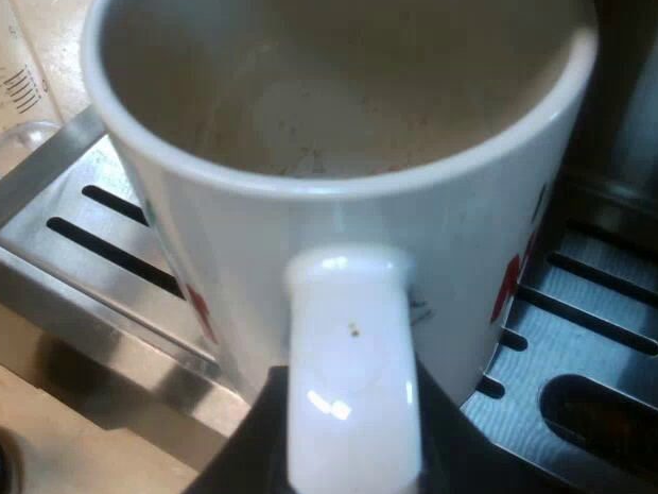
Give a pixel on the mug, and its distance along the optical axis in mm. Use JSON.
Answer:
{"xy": [342, 134], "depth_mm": 169}

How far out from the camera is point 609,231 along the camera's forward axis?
0.198 metres

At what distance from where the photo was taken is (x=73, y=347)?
0.605 feet

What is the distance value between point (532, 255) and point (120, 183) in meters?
0.134

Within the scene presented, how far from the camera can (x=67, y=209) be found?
0.212 m

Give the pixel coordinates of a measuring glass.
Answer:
(19, 90)

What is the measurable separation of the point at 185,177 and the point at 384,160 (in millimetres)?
89

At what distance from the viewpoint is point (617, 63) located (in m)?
0.172

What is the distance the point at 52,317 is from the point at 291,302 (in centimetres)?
12.0

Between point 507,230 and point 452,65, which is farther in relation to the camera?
point 452,65

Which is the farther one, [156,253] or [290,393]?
[156,253]

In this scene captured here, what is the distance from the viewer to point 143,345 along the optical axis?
0.597 ft

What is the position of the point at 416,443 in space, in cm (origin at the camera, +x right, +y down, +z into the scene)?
(1.1, 2.4, 7.8)

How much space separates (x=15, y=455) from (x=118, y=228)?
0.284ft

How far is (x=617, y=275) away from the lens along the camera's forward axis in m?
0.189

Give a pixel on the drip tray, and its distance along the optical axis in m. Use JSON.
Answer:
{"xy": [586, 346], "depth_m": 0.175}

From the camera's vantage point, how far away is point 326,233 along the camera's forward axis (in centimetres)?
9.1

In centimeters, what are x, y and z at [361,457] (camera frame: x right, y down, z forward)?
(0.4, 2.5, 7.6)

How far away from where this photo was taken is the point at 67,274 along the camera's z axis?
0.197 meters

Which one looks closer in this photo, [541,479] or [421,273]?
[421,273]
